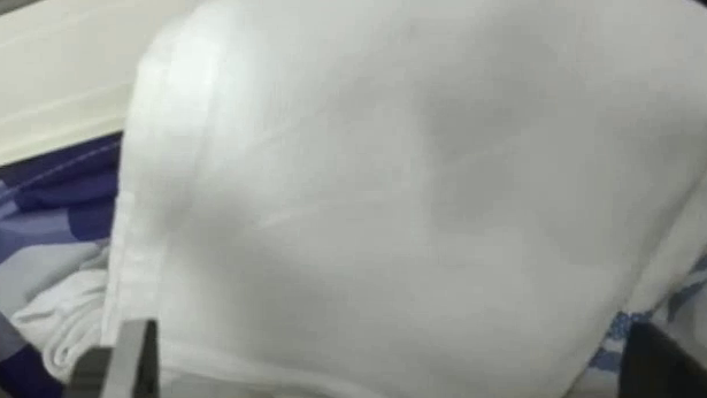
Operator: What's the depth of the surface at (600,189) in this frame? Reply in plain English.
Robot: 22.3 centimeters.
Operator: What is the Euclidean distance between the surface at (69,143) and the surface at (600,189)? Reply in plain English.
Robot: My estimate is 15.1 centimeters.
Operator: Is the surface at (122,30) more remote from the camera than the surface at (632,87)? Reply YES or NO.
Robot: YES
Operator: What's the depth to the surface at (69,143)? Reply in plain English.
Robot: I'd estimate 25.0 centimeters.
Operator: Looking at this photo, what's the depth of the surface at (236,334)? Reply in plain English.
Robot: 25.8 centimeters or so.
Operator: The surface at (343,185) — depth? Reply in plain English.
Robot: Somewhere near 23.4 centimeters.
